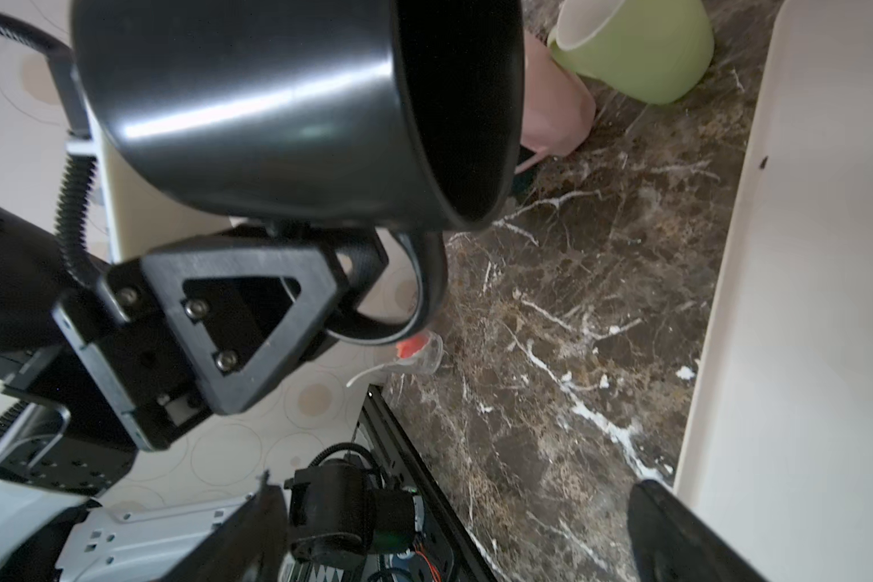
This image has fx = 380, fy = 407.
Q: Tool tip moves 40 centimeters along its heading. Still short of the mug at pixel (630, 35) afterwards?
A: No.
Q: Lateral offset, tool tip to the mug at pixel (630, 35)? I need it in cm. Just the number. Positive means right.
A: 12.0
